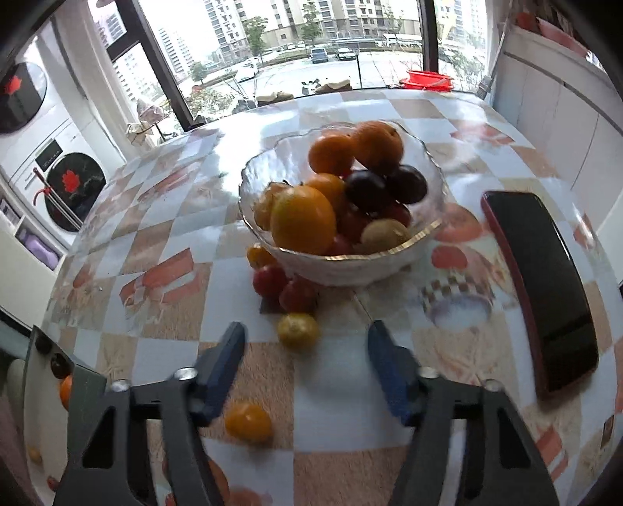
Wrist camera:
<question>Depth to the small yellow citrus, please. (in cm)</question>
<answer>11.4 cm</answer>
<question>What gripper opening do I need for the small yellow citrus? (in cm)</question>
<answer>2.1 cm</answer>
